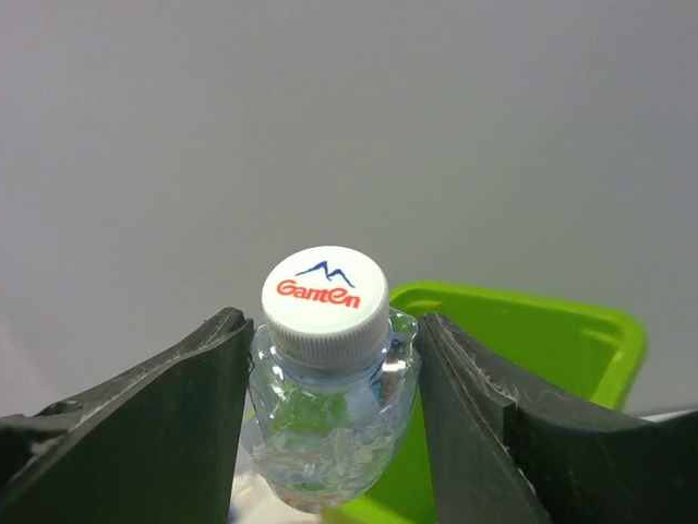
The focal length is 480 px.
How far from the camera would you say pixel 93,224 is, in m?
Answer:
0.714 metres.
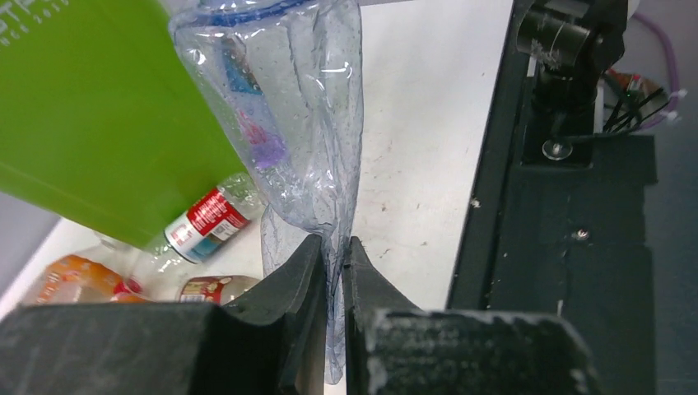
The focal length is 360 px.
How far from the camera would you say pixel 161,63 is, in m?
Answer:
0.349 metres.
